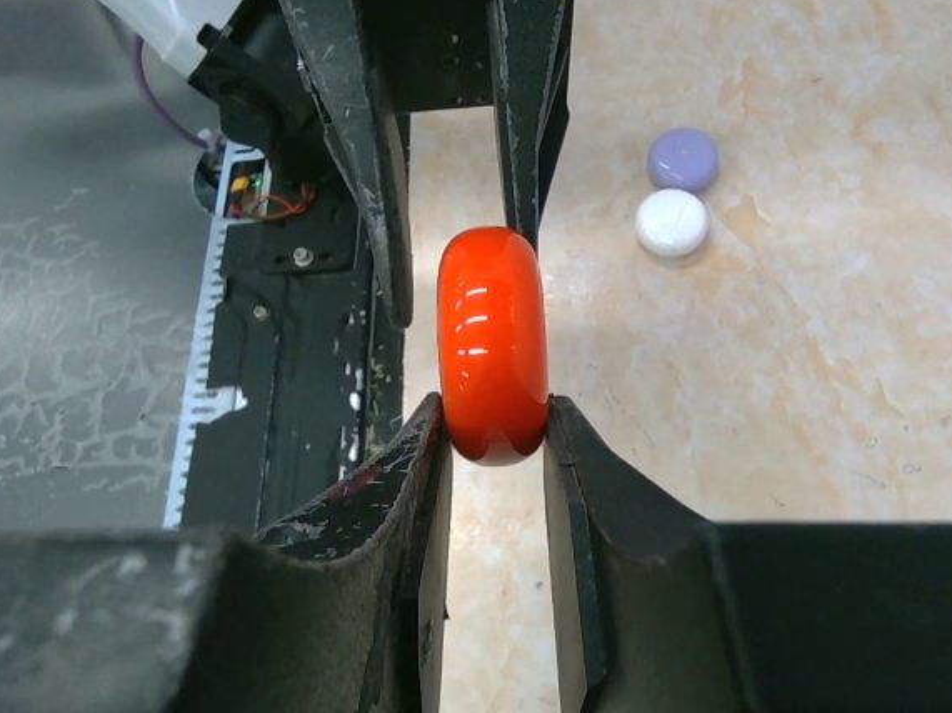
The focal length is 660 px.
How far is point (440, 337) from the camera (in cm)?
12.0
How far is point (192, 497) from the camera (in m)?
0.425
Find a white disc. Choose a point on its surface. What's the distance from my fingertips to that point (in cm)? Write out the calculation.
Where the fingertips would meet: pixel (506, 407), depth ≈ 14.9 cm
White disc: pixel (674, 217), depth ≈ 43.7 cm
Ahead = object depth − fingertip depth = 43.7 − 14.9 = 28.8 cm
Right of the fingertips ≈ 10.5 cm
Down from the fingertips ≈ -8.8 cm
Total distance = √(ahead² + right² + down²) = √(28.8² + 10.5² + (-8.8)²) = 31.9 cm
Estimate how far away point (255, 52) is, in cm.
38.2
